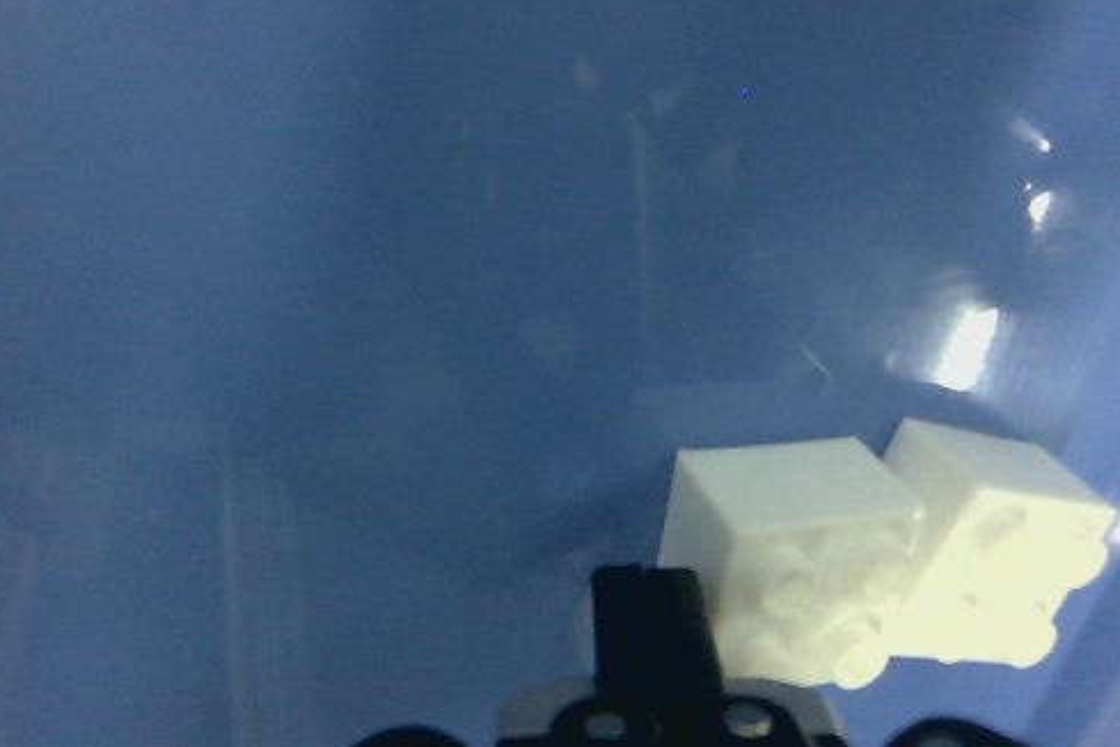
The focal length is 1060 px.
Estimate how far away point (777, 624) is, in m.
0.149
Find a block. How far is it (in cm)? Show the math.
Location: (795, 535)
Opposite edges: (662, 544), (913, 570)
Apparent span = sqrt((913 - 662)^2 + (570 - 544)^2) = 252 px
True span: about 3.6 cm
Depth = focal length * true span / apparent span = 1060 * 3.6 / 252 = 15.1 cm
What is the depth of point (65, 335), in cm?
12.4
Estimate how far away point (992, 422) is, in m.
0.182
